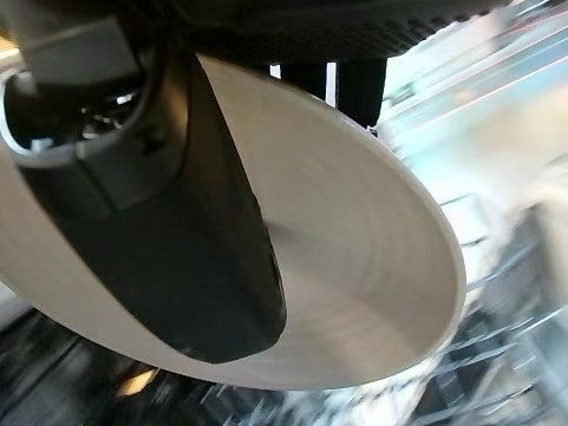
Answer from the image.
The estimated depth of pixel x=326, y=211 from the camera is 110 mm.
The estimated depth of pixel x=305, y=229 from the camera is 119 mm.
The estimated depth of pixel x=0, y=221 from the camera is 122 mm.
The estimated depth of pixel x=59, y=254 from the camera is 140 mm.
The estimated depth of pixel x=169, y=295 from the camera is 66 mm.
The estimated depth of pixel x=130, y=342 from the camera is 173 mm.
